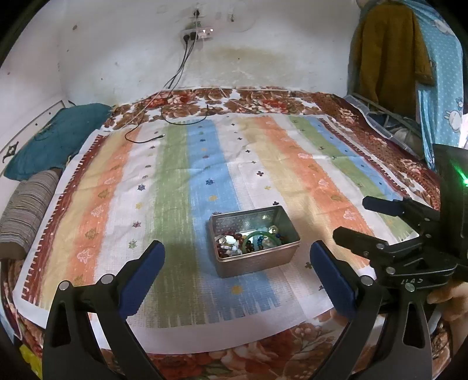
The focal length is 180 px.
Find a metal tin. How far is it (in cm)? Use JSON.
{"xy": [251, 219], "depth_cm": 34.8}
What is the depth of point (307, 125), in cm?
81.8
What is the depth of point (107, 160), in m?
0.53
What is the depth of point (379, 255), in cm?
9.6
